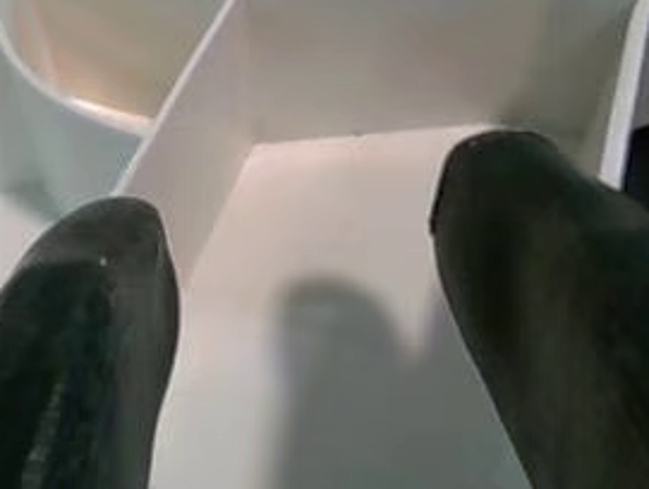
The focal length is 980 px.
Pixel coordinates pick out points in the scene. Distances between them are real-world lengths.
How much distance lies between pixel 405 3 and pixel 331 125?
0.97 inches

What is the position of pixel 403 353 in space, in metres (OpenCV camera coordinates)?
(0.010, 0.014, 0.134)

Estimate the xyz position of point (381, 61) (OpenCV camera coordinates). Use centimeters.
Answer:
(0.9, -3.0, 15.6)

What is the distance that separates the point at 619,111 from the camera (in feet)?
0.443

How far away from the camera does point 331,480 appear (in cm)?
12.1

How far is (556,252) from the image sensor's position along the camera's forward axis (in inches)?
3.12

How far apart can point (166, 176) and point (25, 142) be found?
33mm

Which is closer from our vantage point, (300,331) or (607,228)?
(607,228)

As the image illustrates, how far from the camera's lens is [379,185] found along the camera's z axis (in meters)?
0.156

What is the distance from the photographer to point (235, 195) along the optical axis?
157 mm

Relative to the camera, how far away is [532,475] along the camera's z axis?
0.286 ft

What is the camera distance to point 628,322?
70 millimetres

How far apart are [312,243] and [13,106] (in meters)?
0.051

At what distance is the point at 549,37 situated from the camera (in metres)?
0.150

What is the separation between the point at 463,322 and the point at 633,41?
0.060 metres

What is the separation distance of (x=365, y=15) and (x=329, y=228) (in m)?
0.034

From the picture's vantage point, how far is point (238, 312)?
14.1 centimetres

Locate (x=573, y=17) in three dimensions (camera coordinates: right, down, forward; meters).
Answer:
(0.037, -0.034, 0.147)

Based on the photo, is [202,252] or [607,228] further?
[202,252]

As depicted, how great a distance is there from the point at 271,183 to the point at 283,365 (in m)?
0.035
